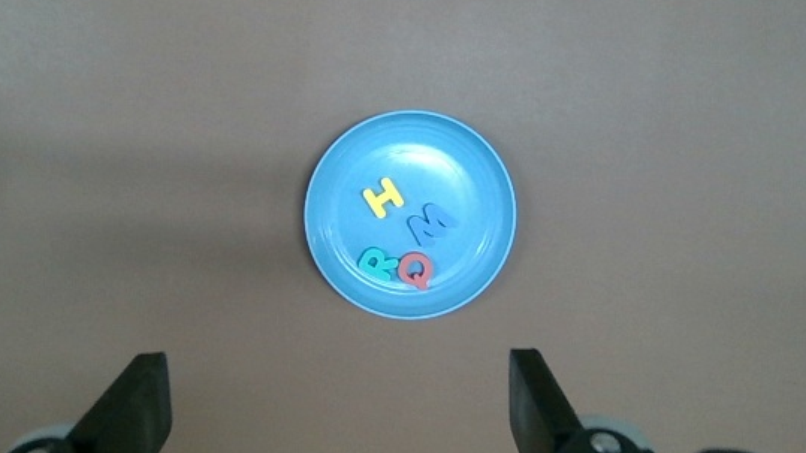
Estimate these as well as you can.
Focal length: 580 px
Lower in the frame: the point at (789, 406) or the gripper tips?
the point at (789, 406)
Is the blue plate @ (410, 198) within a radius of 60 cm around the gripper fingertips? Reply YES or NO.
YES
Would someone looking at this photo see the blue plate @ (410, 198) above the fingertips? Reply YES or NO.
YES
